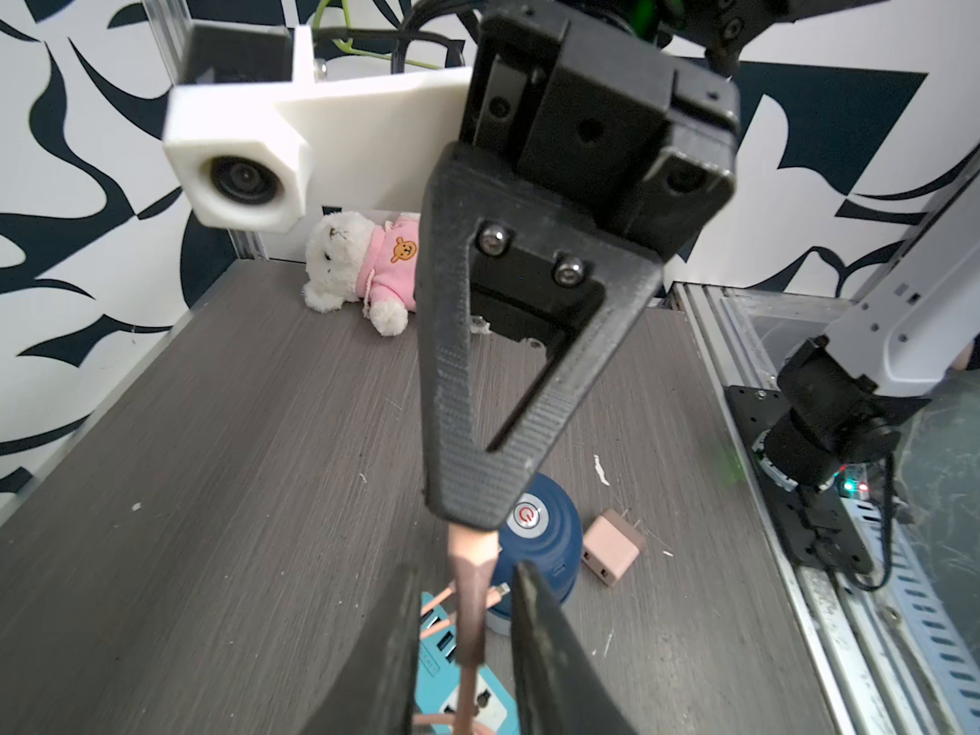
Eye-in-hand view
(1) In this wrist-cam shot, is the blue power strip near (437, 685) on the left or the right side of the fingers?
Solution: left
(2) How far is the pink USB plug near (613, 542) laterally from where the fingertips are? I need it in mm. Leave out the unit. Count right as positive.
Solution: 135
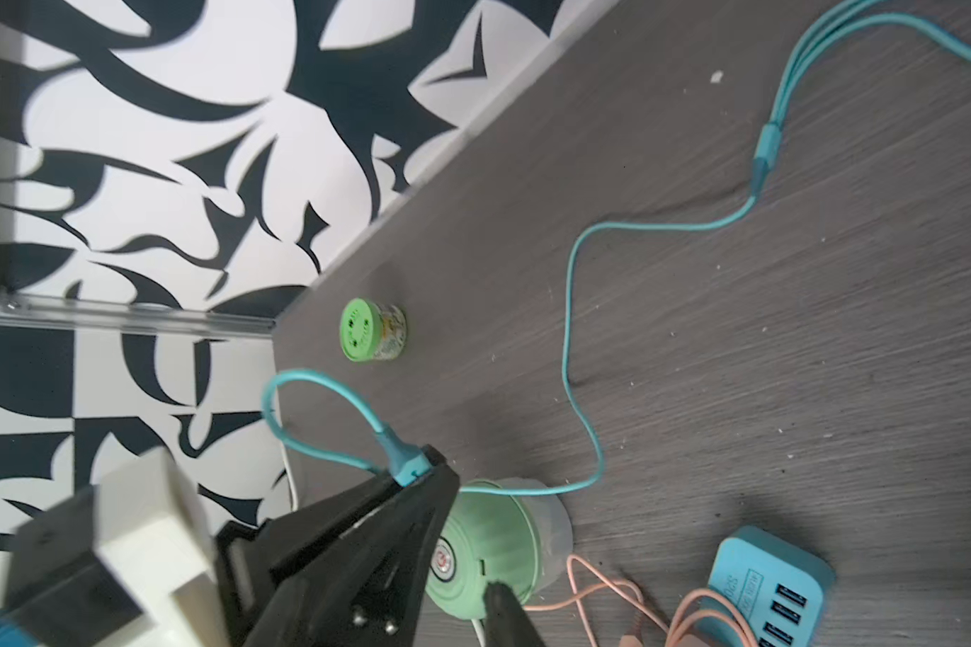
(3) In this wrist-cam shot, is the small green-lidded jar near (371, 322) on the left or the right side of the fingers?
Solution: left
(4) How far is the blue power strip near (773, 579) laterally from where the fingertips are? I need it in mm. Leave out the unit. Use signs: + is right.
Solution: 194
